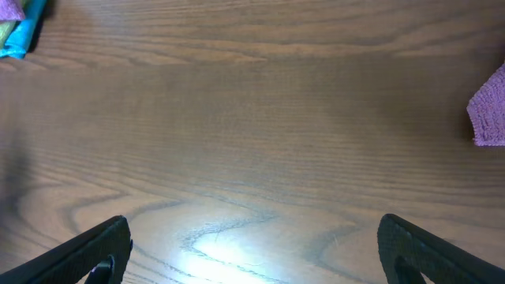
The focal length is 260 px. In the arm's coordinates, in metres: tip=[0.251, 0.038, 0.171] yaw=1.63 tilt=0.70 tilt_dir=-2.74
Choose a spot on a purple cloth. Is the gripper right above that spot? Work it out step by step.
Purple cloth: pixel (486, 106)
Spot straight below the gripper: (299, 212)
Gap right in the image ≈ 0.171 m
Gap up in the image ≈ 0.096 m
Image right, in the arm's axes = (cos(yaw), sin(yaw)) = (cos(1.63), sin(1.63)) = (-0.059, 0.998)
Image up, in the arm's axes = (-sin(yaw), cos(yaw)) = (-0.998, -0.059)
Move = gap right × image right + gap up × image up = 0.171 × (-0.059, 0.998) + 0.096 × (-0.998, -0.059) = (-0.106, 0.165) m
Target = tip + move = (0.251, 0.038) + (-0.106, 0.165) = (0.145, 0.203) m
Length of the move = √((-0.106)² + 0.165²) = 0.196 m
Lined up (within 0.02 m)? 0.196 ≥ 0.02, so no
